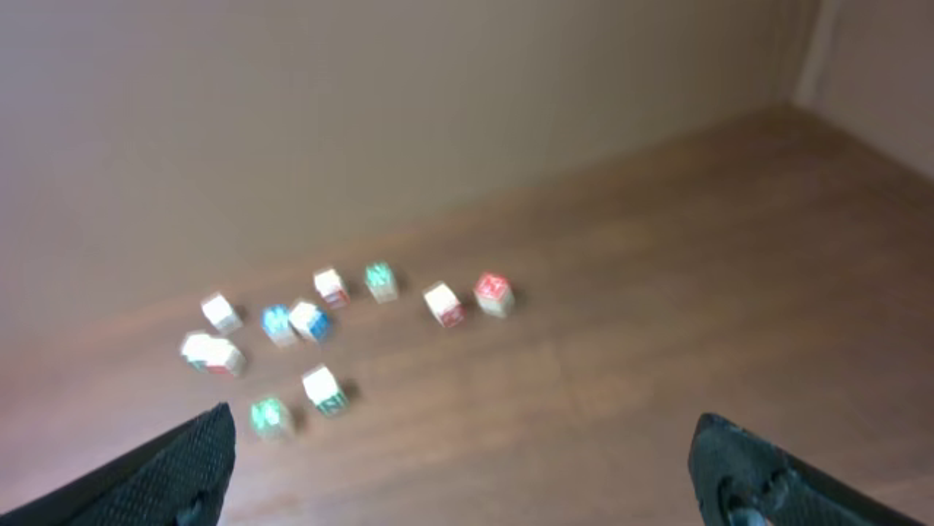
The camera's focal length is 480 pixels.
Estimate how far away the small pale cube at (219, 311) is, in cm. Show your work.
Real size ≈ 5.4 cm
Edges: (208, 298), (233, 329)
Size in pixels = √((233 - 208)² + (329 - 298)²) = 40 px
Depth = focal length × real size / size in pixels = 480 × 5.4 / 40 = 64.8 cm
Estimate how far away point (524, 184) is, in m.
0.72
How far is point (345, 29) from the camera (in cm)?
53.3
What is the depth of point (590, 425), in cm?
43.9
